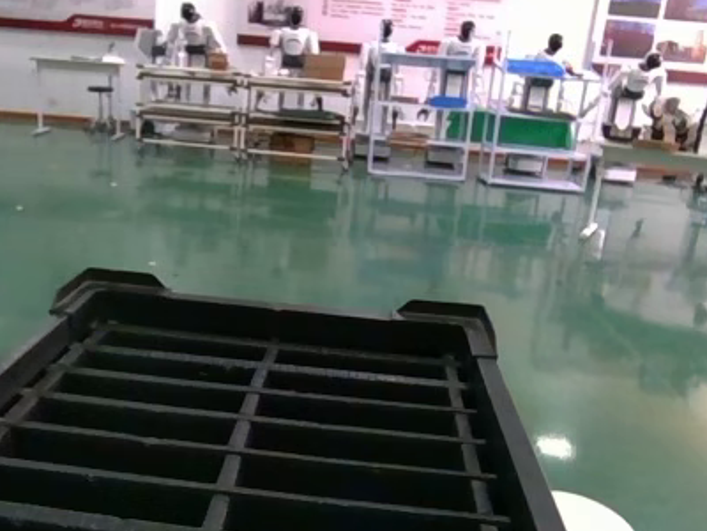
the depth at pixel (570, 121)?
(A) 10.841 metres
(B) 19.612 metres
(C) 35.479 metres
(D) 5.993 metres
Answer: (D) 5.993 metres
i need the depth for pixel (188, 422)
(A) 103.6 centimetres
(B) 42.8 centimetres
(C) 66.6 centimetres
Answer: (B) 42.8 centimetres
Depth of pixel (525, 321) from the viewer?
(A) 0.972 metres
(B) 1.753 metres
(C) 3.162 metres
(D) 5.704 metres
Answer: (C) 3.162 metres
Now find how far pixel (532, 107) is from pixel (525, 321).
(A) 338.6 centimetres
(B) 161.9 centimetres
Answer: (A) 338.6 centimetres
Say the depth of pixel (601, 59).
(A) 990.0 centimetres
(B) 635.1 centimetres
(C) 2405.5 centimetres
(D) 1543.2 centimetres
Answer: (B) 635.1 centimetres
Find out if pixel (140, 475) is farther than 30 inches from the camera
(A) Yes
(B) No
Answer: (B) No
